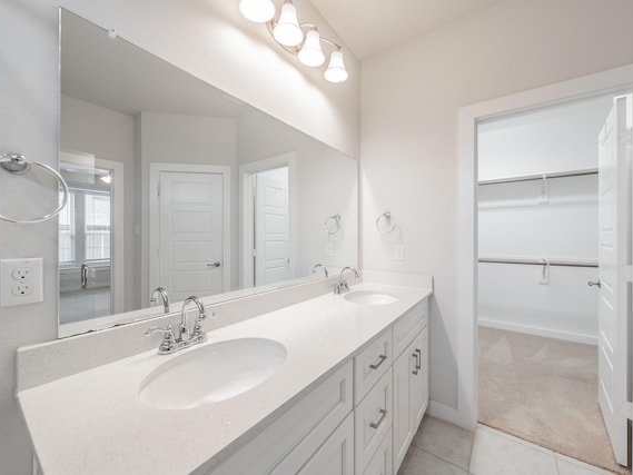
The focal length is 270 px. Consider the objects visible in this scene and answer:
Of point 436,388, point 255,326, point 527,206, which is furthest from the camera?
point 527,206

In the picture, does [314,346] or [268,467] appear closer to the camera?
[268,467]

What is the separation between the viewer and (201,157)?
1174 mm

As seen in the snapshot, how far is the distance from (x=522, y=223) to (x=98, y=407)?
3848 millimetres

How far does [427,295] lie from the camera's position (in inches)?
66.6

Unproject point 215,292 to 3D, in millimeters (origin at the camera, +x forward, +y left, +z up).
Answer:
(1185, 431, -235)

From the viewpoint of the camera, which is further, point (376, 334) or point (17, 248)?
point (376, 334)

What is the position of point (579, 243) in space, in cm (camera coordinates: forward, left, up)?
(275, -282, -6)

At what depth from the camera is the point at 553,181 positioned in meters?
2.87

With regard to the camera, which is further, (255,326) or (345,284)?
(345,284)

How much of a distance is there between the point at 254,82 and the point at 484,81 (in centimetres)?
138

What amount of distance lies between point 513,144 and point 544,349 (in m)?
2.30

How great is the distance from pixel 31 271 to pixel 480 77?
223cm

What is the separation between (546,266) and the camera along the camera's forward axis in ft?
9.51

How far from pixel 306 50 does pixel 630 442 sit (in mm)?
2601

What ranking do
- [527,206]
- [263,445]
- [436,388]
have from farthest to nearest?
[527,206]
[436,388]
[263,445]

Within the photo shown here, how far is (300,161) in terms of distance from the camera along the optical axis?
5.46 feet

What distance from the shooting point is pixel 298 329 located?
1101 mm

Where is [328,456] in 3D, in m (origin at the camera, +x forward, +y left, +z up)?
(0.79, -0.04, -0.64)

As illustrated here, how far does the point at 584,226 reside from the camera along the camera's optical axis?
2.71 m

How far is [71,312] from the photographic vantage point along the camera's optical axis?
80 cm

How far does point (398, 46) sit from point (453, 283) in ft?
5.66

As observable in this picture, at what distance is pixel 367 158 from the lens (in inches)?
82.2
